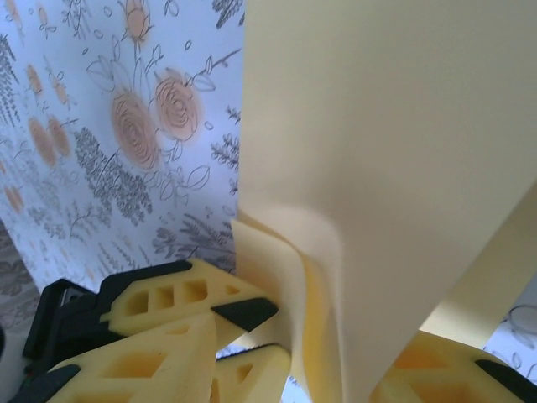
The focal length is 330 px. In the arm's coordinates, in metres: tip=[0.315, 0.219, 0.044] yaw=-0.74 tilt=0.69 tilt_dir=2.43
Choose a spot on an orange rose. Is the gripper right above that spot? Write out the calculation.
Orange rose: pixel (135, 130)
Spot straight below the gripper: (317, 284)
Error right in the image ~ -0.115 m
Error up in the image ~ 0.034 m
Image right, in the arm's axes = (cos(yaw), sin(yaw)) = (cos(-0.74), sin(-0.74)) = (0.738, -0.674)
Image up, in the arm's axes = (-sin(yaw), cos(yaw)) = (0.674, 0.738)
Move = error right * image right + error up * image up = -0.115 * (0.738, -0.674) + 0.034 * (0.674, 0.738) = (-0.062, 0.103) m
Target = tip + move = (0.315, 0.219) + (-0.062, 0.103) = (0.253, 0.322) m
Distance to move = sqrt((-0.062)**2 + 0.103**2) = 0.120 m
Lined up (within 0.02 m)? 0.120 >= 0.02, so no
